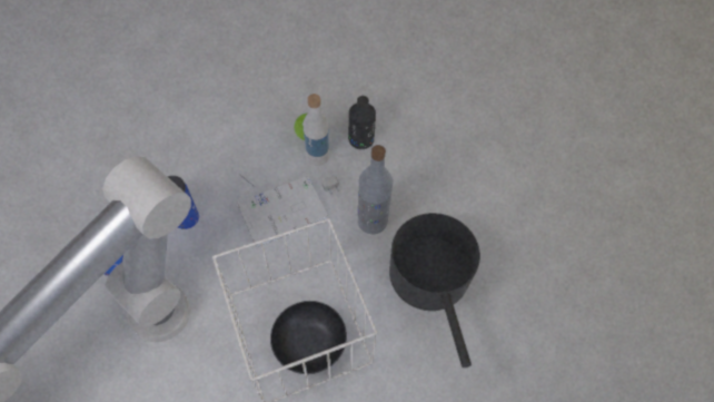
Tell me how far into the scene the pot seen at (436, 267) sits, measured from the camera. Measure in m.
It's roughly 1.47m from the lens.
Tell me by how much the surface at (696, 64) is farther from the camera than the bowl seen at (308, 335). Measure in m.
Approximately 0.45m.
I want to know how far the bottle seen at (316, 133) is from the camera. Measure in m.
Estimated at 1.49m.
